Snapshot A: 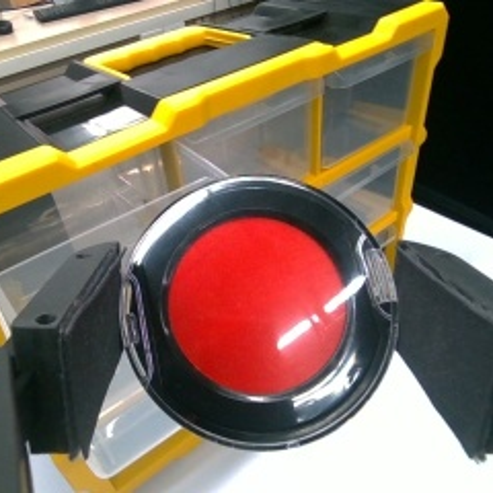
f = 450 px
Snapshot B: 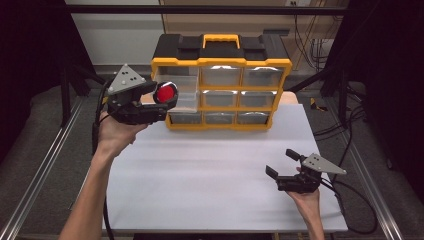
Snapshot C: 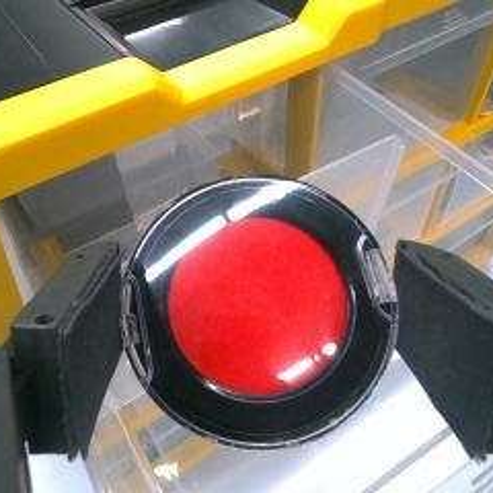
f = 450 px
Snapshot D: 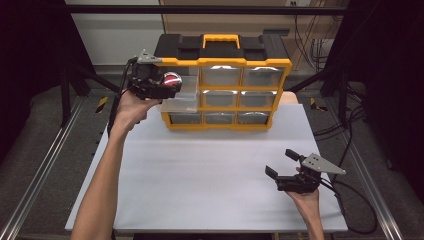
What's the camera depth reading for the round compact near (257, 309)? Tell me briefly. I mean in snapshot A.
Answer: 0.083 m.
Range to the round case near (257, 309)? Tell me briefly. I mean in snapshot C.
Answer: It's roughly 0.082 m from the lens.
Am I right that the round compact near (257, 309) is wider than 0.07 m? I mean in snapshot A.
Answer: no
